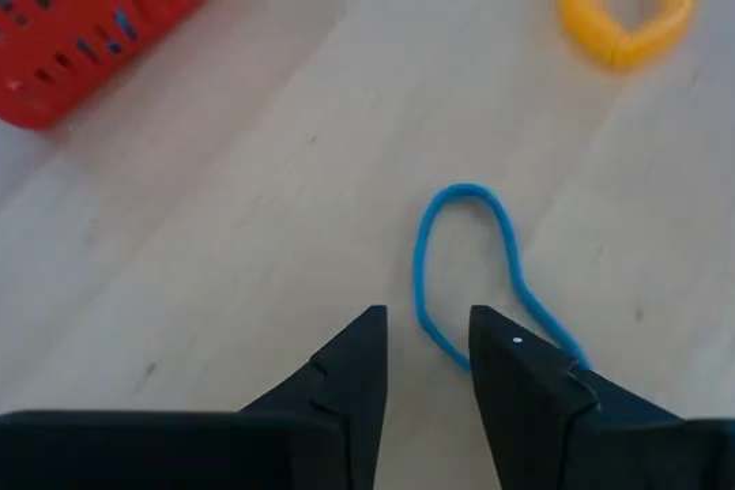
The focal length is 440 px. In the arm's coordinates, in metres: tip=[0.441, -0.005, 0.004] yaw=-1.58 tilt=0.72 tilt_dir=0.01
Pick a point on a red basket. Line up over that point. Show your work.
Red basket: at (57, 48)
Going straight down, the gripper lands at: (425, 330)
Error right in the picture ~ -0.104 m
Error up in the picture ~ 0.076 m
Picture right, in the arm's axes = (cos(yaw), sin(yaw)) = (cos(-1.58), sin(-1.58)) = (-0.009, -1.000)
Picture up, in the arm's axes = (-sin(yaw), cos(yaw)) = (1.000, -0.009)
Move = error right * picture right + error up * picture up = -0.104 * (-0.009, -1.000) + 0.076 * (1.000, -0.009) = (0.077, 0.103) m
Goal = tip + move = (0.441, -0.005) + (0.077, 0.103) = (0.518, 0.098) m
Distance to move = sqrt(0.077**2 + 0.103**2) = 0.129 m
Lined up to begin with (within 0.02 m)? 0.129 >= 0.02, so no
